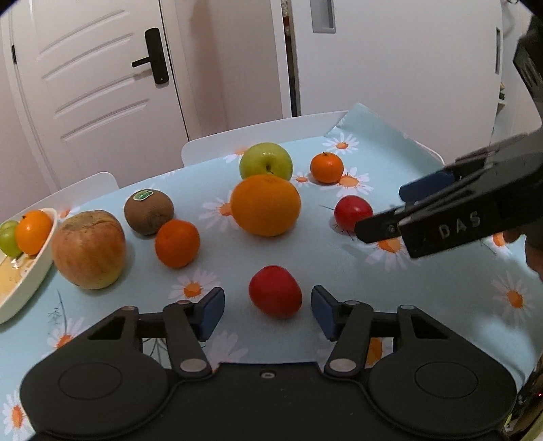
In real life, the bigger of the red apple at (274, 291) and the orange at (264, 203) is the orange.
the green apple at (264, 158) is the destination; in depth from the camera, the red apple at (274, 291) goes farther
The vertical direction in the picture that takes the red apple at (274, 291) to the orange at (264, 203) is up.
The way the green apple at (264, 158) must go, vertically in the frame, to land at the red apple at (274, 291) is down.
